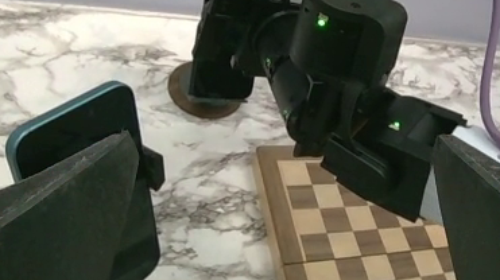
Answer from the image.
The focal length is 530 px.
Which way should I slide the picture under the crop box to centre the chessboard at (365, 275), right or left?
A. left
B. right
A.
If someone looks at a mirrored copy of this photo, which side, left or right, should they search for the chessboard at (365, 275)?
A. right
B. left
B.
